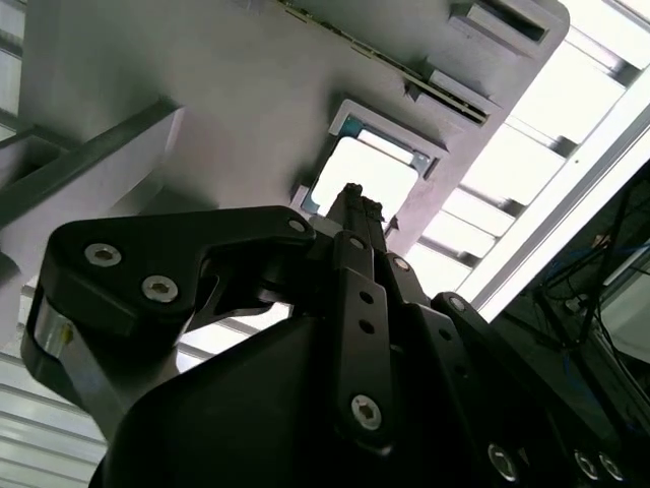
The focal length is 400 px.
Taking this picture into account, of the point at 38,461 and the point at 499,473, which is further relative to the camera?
the point at 38,461

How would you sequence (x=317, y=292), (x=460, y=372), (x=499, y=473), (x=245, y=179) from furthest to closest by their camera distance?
(x=245, y=179) > (x=317, y=292) > (x=460, y=372) > (x=499, y=473)

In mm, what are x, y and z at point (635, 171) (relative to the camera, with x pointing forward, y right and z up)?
(210, 165, 37)

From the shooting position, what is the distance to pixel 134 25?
179 mm

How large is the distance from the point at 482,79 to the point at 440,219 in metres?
0.078

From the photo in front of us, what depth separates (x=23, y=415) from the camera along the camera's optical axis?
1.141 ft

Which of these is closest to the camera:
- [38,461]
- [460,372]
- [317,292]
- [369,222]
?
[460,372]

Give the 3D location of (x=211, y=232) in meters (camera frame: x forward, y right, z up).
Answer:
(0.095, -0.026, 0.002)

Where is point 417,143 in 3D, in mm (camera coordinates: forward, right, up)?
(189, 45, 46)

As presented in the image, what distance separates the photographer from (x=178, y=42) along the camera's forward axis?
0.182 meters

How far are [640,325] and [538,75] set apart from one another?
4.309ft

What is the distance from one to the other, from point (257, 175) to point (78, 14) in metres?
0.106

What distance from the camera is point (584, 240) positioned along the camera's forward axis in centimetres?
117.1

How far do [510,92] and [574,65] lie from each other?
3.2 cm

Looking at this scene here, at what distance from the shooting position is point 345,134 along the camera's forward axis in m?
0.188

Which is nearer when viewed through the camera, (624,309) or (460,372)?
(460,372)

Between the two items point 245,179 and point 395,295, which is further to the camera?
point 245,179

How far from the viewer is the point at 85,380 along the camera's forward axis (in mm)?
70

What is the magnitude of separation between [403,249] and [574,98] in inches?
4.47

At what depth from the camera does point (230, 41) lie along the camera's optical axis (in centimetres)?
18.1

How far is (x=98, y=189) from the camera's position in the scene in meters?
0.142

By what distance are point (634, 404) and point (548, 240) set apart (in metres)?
0.931

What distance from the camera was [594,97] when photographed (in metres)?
0.192
